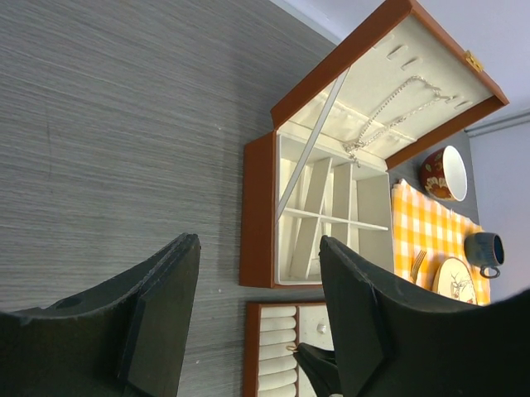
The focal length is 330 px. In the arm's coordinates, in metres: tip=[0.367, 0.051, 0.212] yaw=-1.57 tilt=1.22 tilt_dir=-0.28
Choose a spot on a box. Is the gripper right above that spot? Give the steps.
Box: pixel (398, 87)
Spot straight below the gripper: (131, 260)
Error right in the picture ≈ 0.219 m
Error up in the picture ≈ 0.187 m
Picture right, in the arm's axes = (cos(yaw), sin(yaw)) = (cos(-1.57), sin(-1.57)) = (0.001, -1.000)
Picture up, in the arm's axes = (-sin(yaw), cos(yaw)) = (1.000, 0.001)
Move = error right · picture right + error up · picture up = 0.219 · (0.001, -1.000) + 0.187 · (1.000, 0.001) = (0.187, -0.219) m
Target = tip + move = (0.367, 0.051) + (0.187, -0.219) = (0.554, -0.168) m
Length of the move = √(0.187² + (-0.219)²) = 0.288 m
Lined up (within 0.02 m)? 0.288 ≥ 0.02, so no
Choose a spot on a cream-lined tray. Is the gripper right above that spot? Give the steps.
Cream-lined tray: pixel (277, 326)
Spot straight below the gripper: (131, 260)
Error right in the picture ≈ 0.164 m
Error up in the picture ≈ -0.069 m
Picture right, in the arm's axes = (cos(yaw), sin(yaw)) = (cos(-1.57), sin(-1.57)) = (0.001, -1.000)
Picture up, in the arm's axes = (-sin(yaw), cos(yaw)) = (1.000, 0.001)
Move = error right · picture right + error up · picture up = 0.164 · (0.001, -1.000) + (-0.069) · (1.000, 0.001) = (-0.069, -0.164) m
Target = tip + move = (0.367, 0.051) + (-0.069, -0.164) = (0.298, -0.113) m
Length of the move = √((-0.069)² + (-0.164)²) = 0.178 m
Lined up (within 0.02 m)? 0.178 ≥ 0.02, so no
